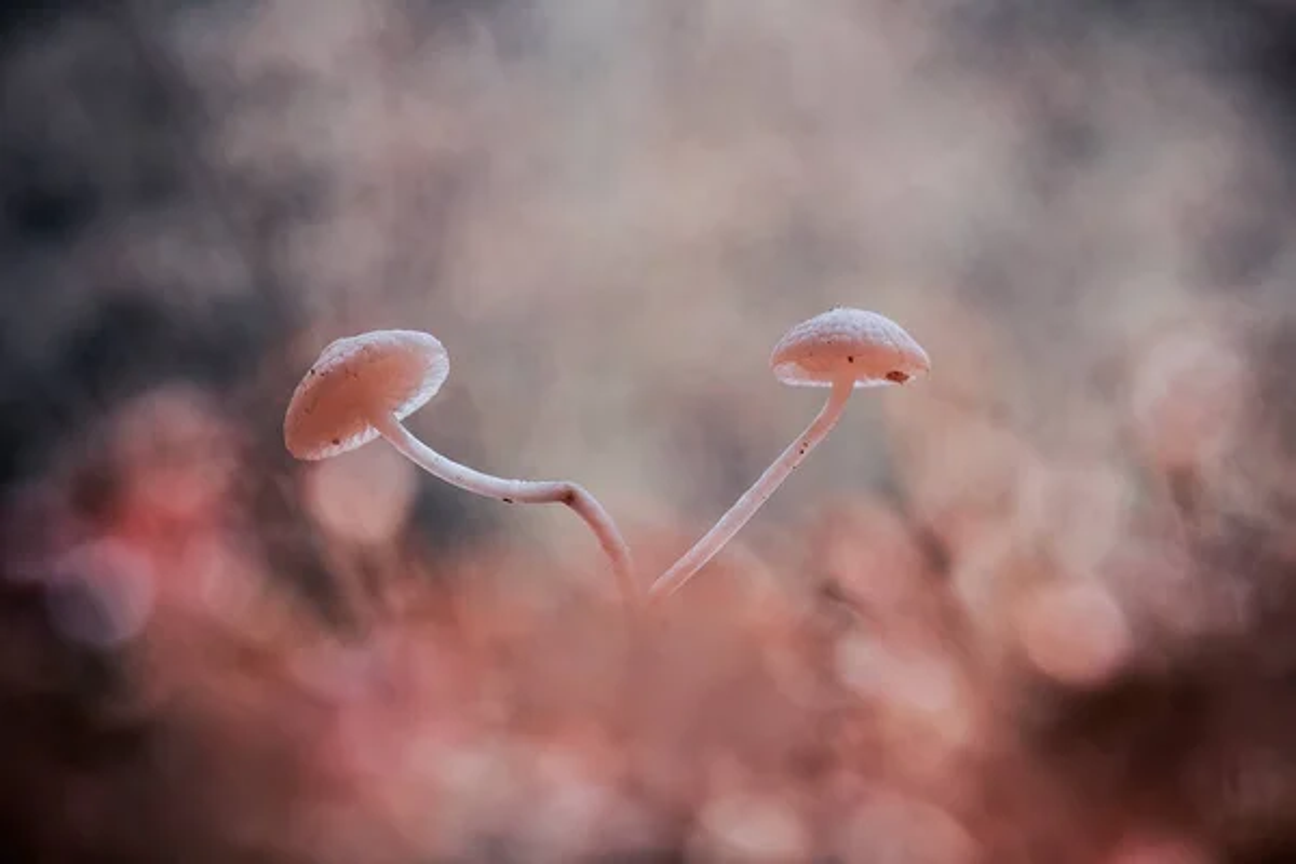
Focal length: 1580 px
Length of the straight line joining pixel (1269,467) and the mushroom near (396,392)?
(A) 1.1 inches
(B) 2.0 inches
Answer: B
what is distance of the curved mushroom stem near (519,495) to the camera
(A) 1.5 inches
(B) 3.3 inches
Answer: B
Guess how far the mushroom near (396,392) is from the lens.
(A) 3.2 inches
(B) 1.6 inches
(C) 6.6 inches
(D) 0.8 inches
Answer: A
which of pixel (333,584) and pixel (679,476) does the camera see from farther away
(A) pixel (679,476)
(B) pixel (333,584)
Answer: A
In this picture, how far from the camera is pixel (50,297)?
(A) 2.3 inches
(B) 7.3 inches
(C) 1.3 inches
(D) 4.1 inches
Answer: D
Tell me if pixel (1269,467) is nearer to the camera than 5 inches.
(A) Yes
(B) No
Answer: A
